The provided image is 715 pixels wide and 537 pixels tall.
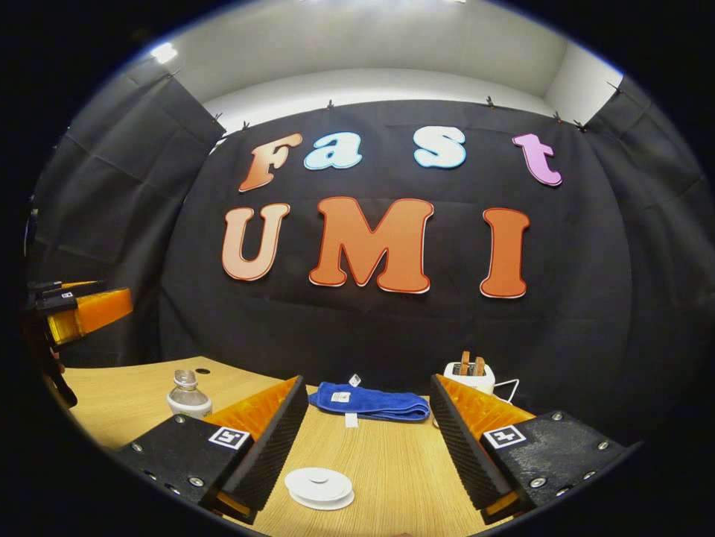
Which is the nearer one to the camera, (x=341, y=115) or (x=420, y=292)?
(x=420, y=292)

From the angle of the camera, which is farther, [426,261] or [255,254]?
[255,254]

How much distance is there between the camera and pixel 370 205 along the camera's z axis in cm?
74.5

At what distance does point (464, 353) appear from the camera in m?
0.534

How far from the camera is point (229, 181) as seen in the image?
0.945 m

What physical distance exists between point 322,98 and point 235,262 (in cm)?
115.7

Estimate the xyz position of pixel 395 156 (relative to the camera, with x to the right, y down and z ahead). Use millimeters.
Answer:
(135, -459, 774)

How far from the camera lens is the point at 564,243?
0.525 metres

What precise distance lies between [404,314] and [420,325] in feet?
0.195

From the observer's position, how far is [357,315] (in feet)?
2.246

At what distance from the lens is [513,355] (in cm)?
54.3

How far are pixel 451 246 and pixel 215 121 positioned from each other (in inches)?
68.94

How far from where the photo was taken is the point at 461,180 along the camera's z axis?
2.223 feet

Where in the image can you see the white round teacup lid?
(319, 488)

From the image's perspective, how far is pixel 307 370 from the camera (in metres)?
0.696

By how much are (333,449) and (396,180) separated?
851 millimetres

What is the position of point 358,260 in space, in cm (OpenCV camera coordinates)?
(0.3, -2.6, 71.1)

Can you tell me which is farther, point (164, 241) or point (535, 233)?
point (164, 241)
